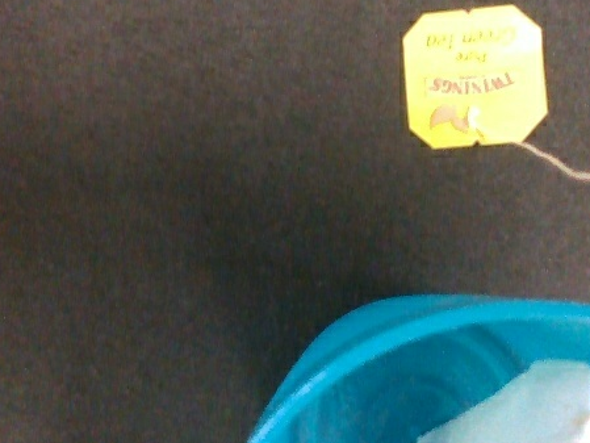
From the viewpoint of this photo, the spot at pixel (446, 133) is 17.0 cm away.
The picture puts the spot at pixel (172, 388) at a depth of 17.3 cm.
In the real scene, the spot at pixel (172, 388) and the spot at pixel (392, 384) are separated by 4.7 cm, point to point.
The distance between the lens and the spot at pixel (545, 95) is 16.9 cm.
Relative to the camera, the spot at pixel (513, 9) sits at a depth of 16.9 cm.
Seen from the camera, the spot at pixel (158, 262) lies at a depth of 17.1 cm.
